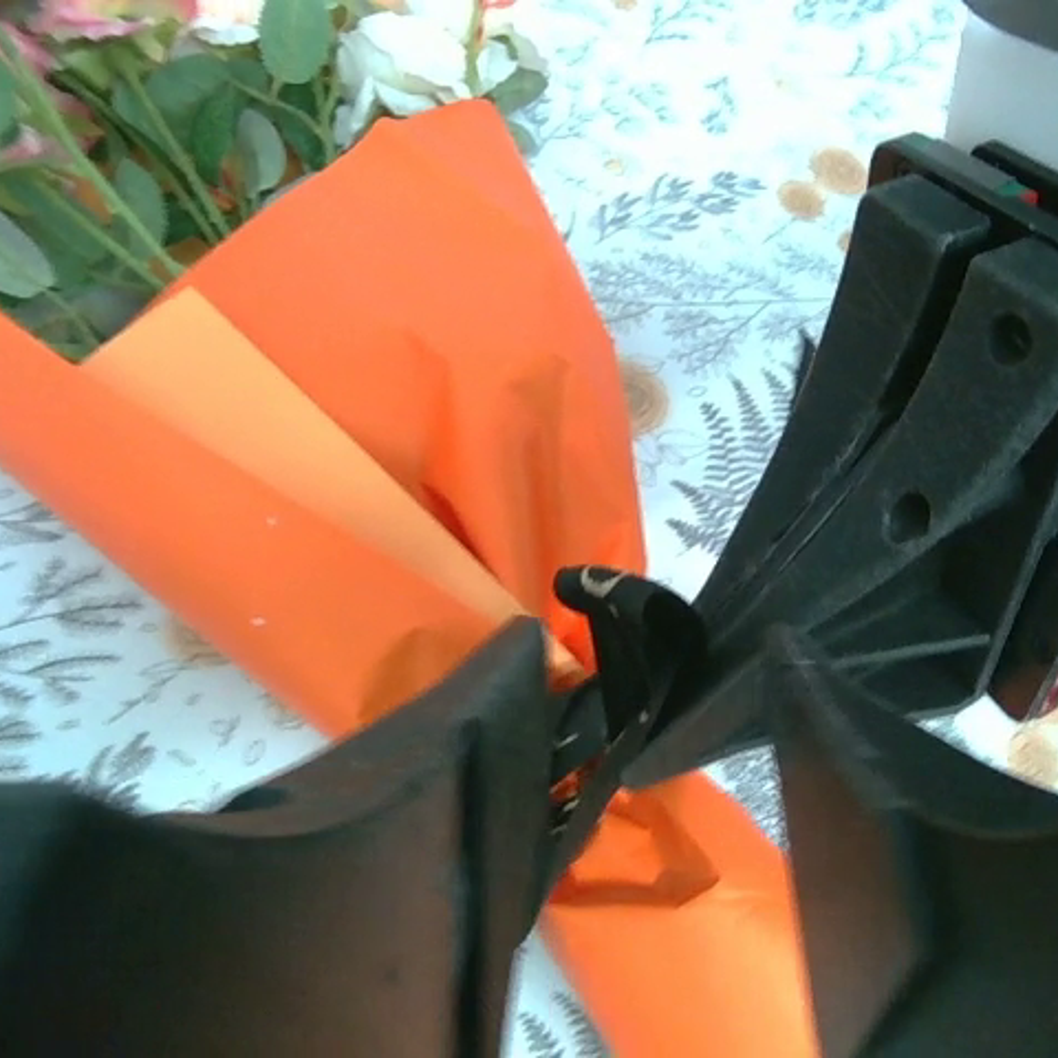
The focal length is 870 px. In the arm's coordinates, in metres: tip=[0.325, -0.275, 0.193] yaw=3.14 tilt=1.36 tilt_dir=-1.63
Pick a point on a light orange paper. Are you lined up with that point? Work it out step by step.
Light orange paper: pixel (393, 422)
Where the gripper would land if lowered straight down: (518, 810)
Offset right in the picture ≈ -0.058 m
Offset up in the picture ≈ 0.110 m
Picture right, in the arm's axes = (cos(yaw), sin(yaw)) = (cos(3.14), sin(3.14)) = (-1.000, 0.002)
Picture up, in the arm's axes = (-sin(yaw), cos(yaw)) = (-0.002, -1.000)
Move = offset right × picture right + offset up × picture up = -0.058 × (-1.000, 0.002) + 0.110 × (-0.002, -1.000) = (0.058, -0.110) m
New position = tip + move = (0.325, -0.275) + (0.058, -0.110) = (0.383, -0.385) m
Length of the move = √(0.058² + (-0.110)²) = 0.124 m
Lined up (within 0.02 m)? 0.124 ≥ 0.02, so no
